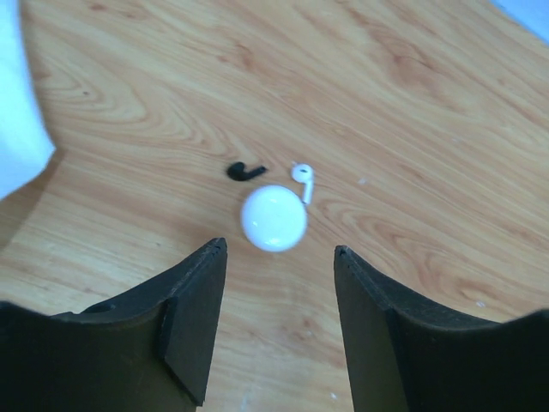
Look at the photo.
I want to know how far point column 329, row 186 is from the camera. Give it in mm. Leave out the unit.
284
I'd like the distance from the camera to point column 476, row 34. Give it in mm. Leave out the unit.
383
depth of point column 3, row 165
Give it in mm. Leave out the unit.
193
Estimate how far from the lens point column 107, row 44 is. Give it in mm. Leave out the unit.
244
